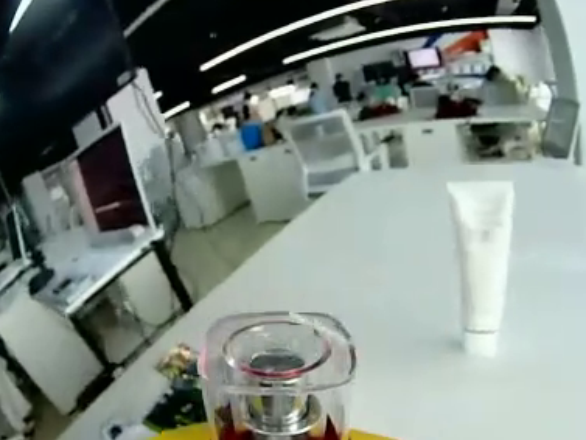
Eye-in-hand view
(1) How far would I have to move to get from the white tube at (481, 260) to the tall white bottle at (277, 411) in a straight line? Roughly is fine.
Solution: Roughly 0.26 metres
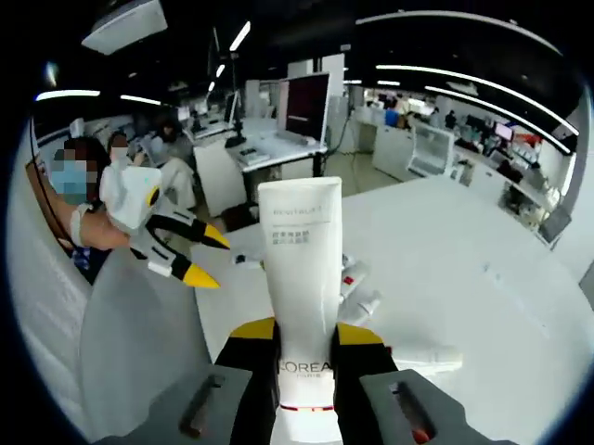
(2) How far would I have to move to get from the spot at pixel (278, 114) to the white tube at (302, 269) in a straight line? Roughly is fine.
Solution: Roughly 0.80 metres
